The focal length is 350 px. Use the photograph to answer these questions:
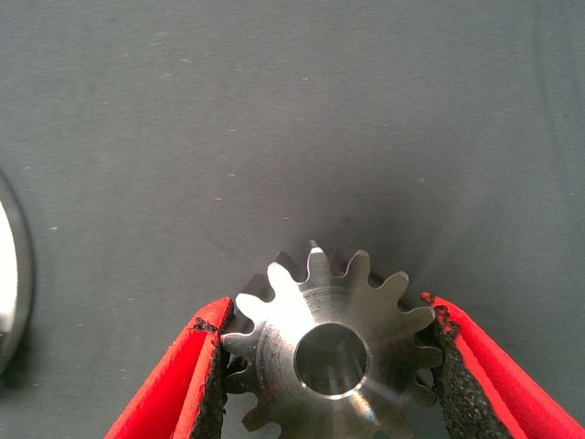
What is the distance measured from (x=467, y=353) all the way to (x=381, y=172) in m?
0.081

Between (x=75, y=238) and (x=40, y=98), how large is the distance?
52 mm

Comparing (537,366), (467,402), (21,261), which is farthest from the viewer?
(537,366)

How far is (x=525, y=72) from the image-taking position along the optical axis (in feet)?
0.459

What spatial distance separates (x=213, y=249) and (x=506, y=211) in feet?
0.391

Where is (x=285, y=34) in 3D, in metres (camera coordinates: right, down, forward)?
(-0.005, -0.068, 0.132)

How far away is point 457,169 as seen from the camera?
0.460 feet

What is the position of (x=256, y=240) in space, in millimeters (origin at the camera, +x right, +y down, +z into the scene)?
(-16, 10, 136)

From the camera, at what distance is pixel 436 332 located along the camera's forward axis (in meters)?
0.079

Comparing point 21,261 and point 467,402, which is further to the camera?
point 21,261

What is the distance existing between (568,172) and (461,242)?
2.11 inches

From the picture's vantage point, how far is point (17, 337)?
0.128m

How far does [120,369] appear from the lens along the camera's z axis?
13.5cm

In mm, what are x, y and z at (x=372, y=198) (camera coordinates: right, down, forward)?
(29, -6, 139)

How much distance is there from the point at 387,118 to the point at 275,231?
62mm

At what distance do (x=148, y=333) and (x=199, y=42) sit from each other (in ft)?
0.368

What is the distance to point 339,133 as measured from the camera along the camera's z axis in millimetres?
136

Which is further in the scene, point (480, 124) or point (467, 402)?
point (480, 124)

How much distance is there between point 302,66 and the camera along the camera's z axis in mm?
133

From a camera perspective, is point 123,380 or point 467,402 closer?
point 467,402

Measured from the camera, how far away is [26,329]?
13.2 centimetres

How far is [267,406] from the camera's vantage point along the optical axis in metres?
0.076

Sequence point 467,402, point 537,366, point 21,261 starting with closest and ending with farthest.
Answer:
point 467,402, point 21,261, point 537,366
